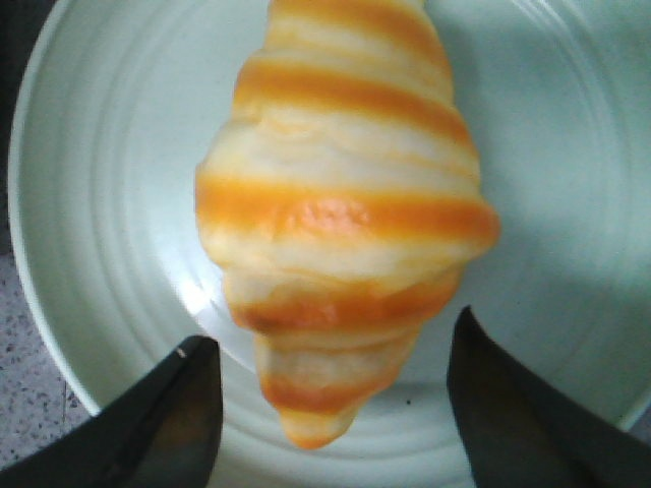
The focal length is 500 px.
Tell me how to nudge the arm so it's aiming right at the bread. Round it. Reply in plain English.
Slide 0 cm right and 3 cm up.
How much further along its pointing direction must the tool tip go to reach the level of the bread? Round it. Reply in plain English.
1 cm.
